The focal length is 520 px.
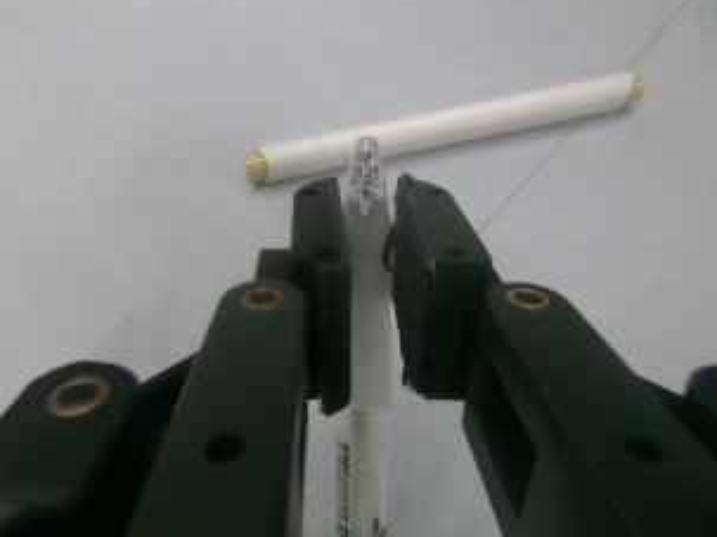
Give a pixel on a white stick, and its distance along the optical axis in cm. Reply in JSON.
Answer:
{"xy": [446, 128], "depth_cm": 18.6}

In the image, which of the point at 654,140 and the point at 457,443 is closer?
the point at 457,443

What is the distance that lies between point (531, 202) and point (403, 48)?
8.3 centimetres

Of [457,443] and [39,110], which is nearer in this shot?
[457,443]

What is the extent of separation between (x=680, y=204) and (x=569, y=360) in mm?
147

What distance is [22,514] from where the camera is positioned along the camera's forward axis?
0.142ft

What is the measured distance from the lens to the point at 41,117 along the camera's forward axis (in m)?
0.201

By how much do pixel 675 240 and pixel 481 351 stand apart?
13.2 centimetres

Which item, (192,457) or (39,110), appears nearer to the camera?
(192,457)

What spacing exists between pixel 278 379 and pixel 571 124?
0.174m

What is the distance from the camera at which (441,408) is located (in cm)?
15.9

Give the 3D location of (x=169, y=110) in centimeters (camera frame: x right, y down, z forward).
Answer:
(-7.6, -6.3, 20.1)

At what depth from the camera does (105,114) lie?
201 mm

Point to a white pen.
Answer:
(372,344)

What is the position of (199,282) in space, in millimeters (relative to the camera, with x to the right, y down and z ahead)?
(-55, 5, 175)

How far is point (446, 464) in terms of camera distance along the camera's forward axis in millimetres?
153

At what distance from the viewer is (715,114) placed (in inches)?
7.76

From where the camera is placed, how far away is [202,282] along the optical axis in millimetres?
175

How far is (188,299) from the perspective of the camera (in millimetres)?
173
